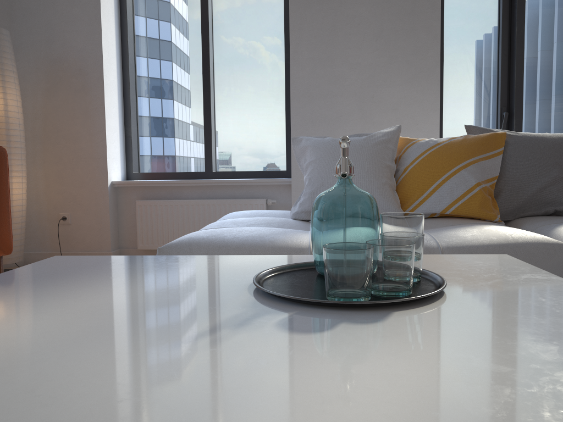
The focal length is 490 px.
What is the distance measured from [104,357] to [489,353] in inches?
16.4

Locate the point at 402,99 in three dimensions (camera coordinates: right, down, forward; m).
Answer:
(0.81, -0.75, 3.28)

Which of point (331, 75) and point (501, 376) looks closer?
point (501, 376)

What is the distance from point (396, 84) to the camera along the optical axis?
129 inches

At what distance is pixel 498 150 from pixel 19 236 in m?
2.82

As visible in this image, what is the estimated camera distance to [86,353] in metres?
0.54

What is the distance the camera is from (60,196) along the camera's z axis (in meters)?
3.49

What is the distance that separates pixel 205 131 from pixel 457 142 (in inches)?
81.9

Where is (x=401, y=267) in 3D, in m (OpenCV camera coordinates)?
(0.18, 0.09, 0.74)

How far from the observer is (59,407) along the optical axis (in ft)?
1.36

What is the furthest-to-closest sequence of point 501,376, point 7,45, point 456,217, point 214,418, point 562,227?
point 7,45, point 456,217, point 562,227, point 501,376, point 214,418

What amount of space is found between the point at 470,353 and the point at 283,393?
0.22 m

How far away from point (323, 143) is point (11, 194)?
200 centimetres

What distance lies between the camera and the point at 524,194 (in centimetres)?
211

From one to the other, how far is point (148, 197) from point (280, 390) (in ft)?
10.9

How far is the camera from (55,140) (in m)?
3.46

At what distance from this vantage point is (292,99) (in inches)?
131

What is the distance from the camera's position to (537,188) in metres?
2.10

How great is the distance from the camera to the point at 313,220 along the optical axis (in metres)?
0.91

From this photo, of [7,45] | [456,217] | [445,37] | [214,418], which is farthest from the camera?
[445,37]

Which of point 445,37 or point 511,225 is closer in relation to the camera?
point 511,225

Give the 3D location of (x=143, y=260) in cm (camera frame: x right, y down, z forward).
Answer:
(-32, 11, 112)

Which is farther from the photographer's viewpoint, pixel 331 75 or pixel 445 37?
pixel 445 37
